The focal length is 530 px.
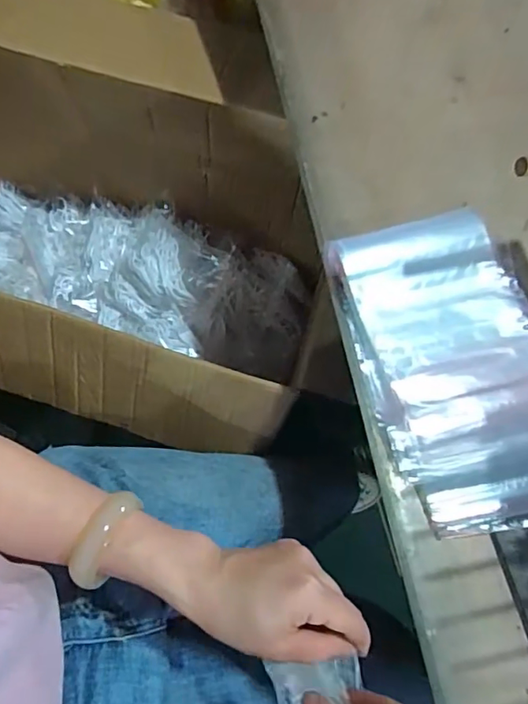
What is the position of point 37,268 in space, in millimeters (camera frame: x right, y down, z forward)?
(-373, -134, 845)

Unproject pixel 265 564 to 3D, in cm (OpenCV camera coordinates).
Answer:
(0.1, 13.4, 31.9)

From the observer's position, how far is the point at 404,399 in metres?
0.412

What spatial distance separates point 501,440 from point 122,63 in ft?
1.901

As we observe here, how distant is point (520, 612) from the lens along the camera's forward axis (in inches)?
14.74

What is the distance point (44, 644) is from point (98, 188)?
0.708 metres

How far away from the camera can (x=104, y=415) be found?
1.950ft

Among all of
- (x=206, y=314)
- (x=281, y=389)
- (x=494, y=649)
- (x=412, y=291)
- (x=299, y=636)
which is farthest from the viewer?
(x=206, y=314)

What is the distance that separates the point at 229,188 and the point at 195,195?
0.220 ft

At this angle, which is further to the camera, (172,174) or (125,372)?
(172,174)

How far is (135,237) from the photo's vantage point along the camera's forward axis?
2.620ft

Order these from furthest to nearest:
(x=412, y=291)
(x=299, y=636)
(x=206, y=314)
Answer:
(x=206, y=314) > (x=412, y=291) > (x=299, y=636)

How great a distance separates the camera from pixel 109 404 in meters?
0.581

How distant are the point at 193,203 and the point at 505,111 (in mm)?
423

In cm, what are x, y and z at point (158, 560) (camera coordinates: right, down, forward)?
(-6.8, 13.4, 31.9)

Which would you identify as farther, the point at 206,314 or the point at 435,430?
the point at 206,314

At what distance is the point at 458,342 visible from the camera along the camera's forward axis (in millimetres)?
433

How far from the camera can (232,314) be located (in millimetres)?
793

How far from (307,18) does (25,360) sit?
1.470 feet

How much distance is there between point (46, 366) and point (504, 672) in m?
0.497

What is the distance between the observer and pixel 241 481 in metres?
0.520

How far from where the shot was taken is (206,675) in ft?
1.427

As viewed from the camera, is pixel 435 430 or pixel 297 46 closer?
pixel 435 430
